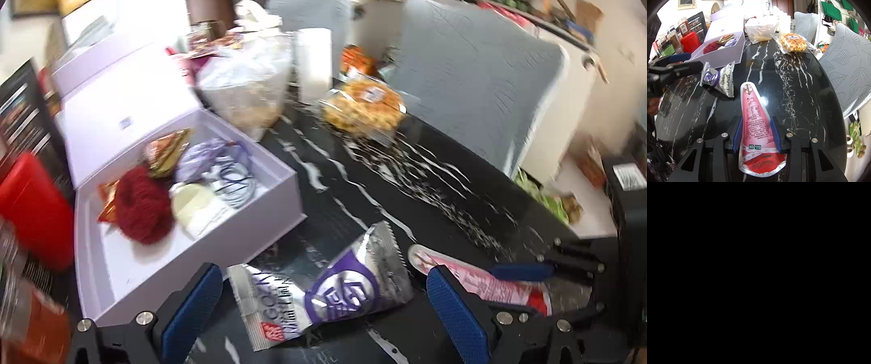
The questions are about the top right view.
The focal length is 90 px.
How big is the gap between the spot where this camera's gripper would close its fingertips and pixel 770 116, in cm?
2.0

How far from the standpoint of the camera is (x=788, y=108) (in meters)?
0.14

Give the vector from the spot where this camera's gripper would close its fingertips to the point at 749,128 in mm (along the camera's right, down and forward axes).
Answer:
(-11, 9, -17)

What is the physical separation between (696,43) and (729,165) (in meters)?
0.52

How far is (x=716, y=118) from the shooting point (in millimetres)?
141

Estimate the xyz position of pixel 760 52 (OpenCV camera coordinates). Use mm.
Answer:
(13, -143, 262)

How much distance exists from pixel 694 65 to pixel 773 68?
0.17 meters

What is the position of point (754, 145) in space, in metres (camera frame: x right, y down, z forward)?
(-0.003, 0.062, 0.096)

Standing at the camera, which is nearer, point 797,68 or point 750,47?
point 797,68

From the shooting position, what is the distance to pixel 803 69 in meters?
0.19

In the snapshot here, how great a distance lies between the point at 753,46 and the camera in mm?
306

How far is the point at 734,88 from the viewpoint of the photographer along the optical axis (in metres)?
0.18

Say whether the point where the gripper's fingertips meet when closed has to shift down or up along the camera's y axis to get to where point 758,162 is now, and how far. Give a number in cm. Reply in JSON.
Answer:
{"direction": "down", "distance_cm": 4.3}

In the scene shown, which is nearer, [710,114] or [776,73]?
[710,114]

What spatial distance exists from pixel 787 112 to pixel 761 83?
0.262 feet

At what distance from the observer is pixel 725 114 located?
5.67 inches

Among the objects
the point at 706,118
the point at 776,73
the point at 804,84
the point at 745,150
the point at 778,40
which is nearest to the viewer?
the point at 745,150

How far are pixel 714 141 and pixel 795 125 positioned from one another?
11.2cm

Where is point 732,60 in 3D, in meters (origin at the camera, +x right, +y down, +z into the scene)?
(-0.070, -0.101, 0.225)

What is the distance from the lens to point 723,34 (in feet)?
1.05

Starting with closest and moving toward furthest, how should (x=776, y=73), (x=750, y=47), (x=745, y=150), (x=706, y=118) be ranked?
(x=745, y=150), (x=706, y=118), (x=776, y=73), (x=750, y=47)

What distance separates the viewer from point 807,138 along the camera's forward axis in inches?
4.02

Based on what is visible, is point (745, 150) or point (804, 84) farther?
point (804, 84)

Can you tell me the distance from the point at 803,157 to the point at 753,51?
320 millimetres

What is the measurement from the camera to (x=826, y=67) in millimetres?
356

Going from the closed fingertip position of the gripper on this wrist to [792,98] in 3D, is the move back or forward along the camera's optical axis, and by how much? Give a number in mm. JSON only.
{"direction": "forward", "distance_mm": 19}

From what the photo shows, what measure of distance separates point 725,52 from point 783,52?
158mm
